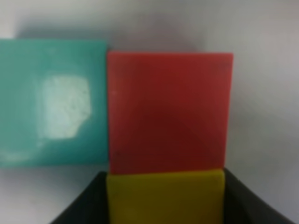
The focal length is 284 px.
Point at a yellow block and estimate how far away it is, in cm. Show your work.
Location: (165, 196)
Endpoints: (107, 196), (223, 196)
Span in pixels = 223 - 107 = 116 px
Actual span ≈ 4.3 cm
Distance from the camera = focal length × actual span / span in pixels = 284 × 4.3 / 116 = 10.5 cm
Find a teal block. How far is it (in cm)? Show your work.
Location: (52, 121)
Endpoints: (53, 40), (53, 164)
Span in pixels = 164 - 40 = 124 px
Actual span ≈ 4.3 cm
Distance from the camera = focal length × actual span / span in pixels = 284 × 4.3 / 124 = 9.8 cm
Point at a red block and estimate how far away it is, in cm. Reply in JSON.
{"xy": [168, 112], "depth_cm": 10.0}
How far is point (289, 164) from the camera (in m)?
0.14
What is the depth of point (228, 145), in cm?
13.4
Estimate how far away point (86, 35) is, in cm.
11.6
